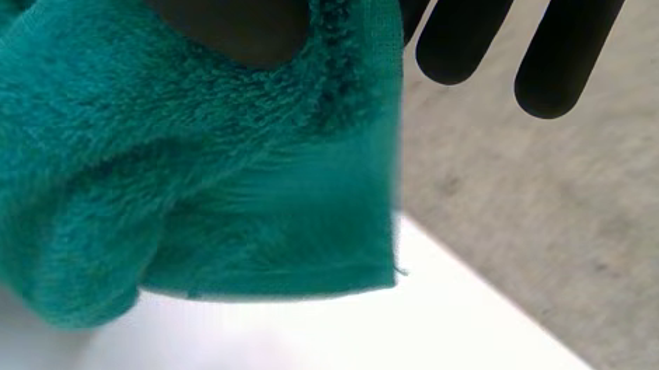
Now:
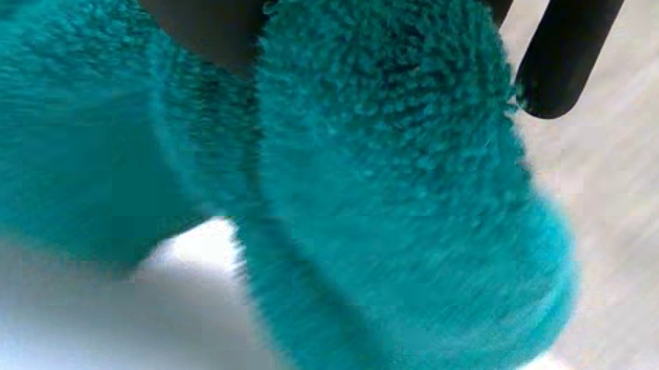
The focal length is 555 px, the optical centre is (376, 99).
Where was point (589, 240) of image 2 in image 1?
[534, 188]
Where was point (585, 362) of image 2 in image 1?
[528, 286]
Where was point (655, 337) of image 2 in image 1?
[584, 266]
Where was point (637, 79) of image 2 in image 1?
hidden
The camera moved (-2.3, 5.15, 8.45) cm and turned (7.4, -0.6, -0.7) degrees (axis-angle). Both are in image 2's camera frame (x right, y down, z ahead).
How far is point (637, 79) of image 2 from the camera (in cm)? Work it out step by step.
Match in image 1: hidden, so can't triangulate
Depth by eye ~ 55.9 cm
